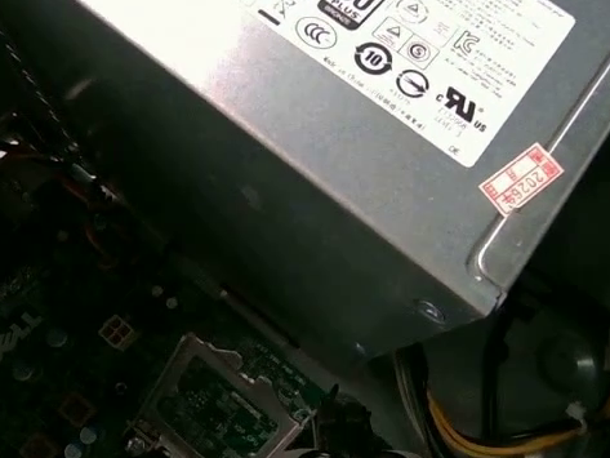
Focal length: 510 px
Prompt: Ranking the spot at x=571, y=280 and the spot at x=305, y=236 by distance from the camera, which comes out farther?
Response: spot at x=571, y=280

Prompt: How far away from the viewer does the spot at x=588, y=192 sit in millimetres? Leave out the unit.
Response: 177

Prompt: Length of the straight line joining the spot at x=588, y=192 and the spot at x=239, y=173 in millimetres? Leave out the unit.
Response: 136

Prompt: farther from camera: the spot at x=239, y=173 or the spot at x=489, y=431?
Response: spot at x=489, y=431

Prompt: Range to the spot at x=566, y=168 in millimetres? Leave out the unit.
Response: 86

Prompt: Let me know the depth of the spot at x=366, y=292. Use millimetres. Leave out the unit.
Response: 105

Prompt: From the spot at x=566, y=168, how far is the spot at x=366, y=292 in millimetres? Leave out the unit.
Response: 44

